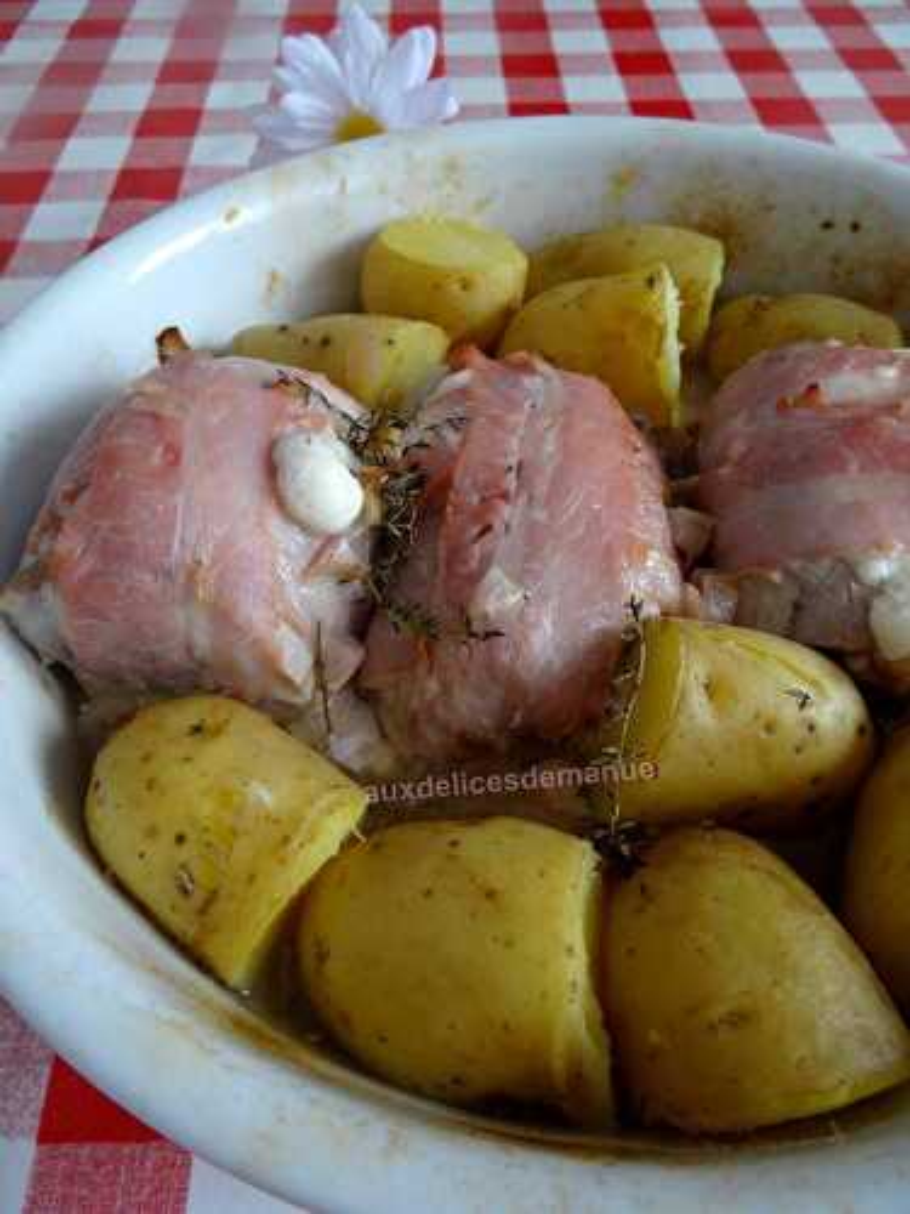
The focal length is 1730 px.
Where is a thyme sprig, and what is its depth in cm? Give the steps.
Pixel: (615, 749)
Edge pixels: (617, 875), (632, 596)
Apparent span = sqrt((632 - 617)^2 + (875 - 596)^2) = 279 px
Real span ≈ 5.2 cm
Distance = focal length * real span / apparent span = 1730 * 5.2 / 279 = 32.2 cm
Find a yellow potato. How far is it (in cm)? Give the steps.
Pixel: (464, 962)
Edge pixels: (326, 868), (607, 1062)
Apparent span = sqrt((607 - 326)^2 + (1062 - 868)^2) = 341 px
Real span ≈ 5.9 cm
Distance = focal length * real span / apparent span = 1730 * 5.9 / 341 = 29.9 cm
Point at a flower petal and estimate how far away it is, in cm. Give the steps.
Pixel: (292, 132)
Edge pixels: (253, 122), (331, 139)
Apparent span = sqrt((331 - 253)^2 + (139 - 122)^2) = 80 px
Real span ≈ 2.3 cm
Distance = focal length * real span / apparent span = 1730 * 2.3 / 80 = 49.7 cm
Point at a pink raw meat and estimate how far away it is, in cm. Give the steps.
Pixel: (518, 562)
Edge pixels: (464, 751), (571, 377)
Apparent span = sqrt((571 - 464)^2 + (751 - 377)^2) = 389 px
Real span ≈ 7.6 cm
Distance = focal length * real span / apparent span = 1730 * 7.6 / 389 = 33.8 cm
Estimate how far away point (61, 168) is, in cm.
57.9
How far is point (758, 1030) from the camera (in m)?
0.284
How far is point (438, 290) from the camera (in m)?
0.407
